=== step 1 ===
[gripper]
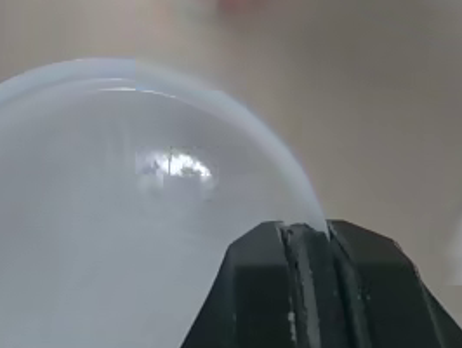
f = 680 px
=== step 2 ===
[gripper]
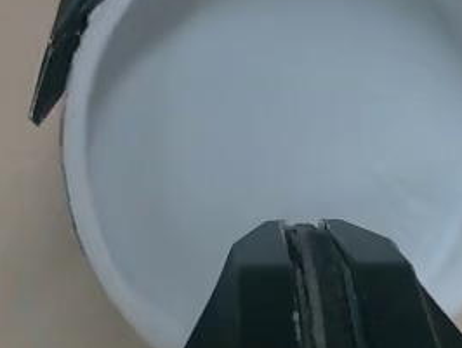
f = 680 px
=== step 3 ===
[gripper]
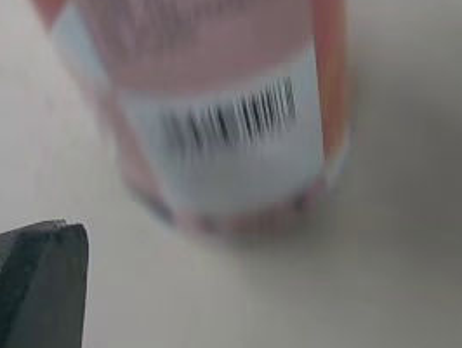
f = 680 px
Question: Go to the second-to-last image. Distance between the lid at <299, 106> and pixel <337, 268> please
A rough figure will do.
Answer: About 44 millimeters.

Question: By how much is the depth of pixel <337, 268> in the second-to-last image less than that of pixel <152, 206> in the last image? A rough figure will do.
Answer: 84 millimeters.

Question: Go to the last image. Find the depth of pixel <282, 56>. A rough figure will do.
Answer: About 114 millimeters.

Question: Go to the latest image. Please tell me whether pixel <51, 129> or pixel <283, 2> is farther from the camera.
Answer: Pixel <51, 129>.

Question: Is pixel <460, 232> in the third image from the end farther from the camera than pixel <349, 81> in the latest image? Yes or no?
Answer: Yes.

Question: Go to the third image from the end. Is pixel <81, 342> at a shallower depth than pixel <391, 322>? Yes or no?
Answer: No.

